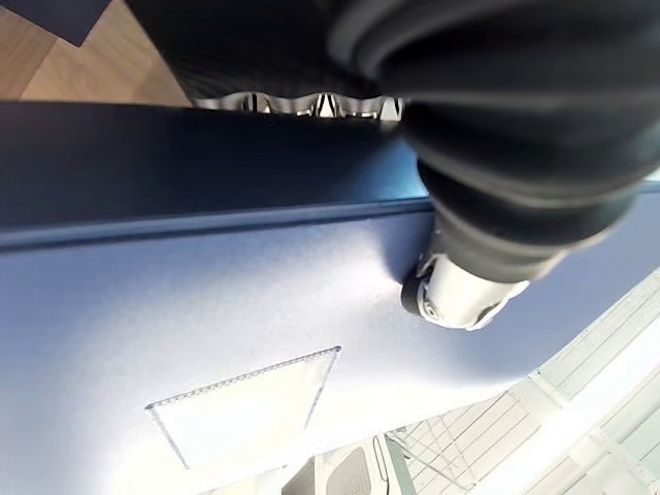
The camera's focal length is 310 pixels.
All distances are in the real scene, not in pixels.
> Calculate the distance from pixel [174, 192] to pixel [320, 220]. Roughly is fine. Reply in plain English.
Just about 3 centimeters.
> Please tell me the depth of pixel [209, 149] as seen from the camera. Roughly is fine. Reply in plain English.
About 8 centimeters.
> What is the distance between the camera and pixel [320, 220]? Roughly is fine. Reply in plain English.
It's 7 centimeters away.
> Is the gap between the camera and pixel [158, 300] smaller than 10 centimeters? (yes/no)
Yes
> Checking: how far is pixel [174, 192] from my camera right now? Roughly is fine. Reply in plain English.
It's about 7 centimeters away.
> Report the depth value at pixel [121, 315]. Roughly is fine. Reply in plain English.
Maybe 7 centimeters.
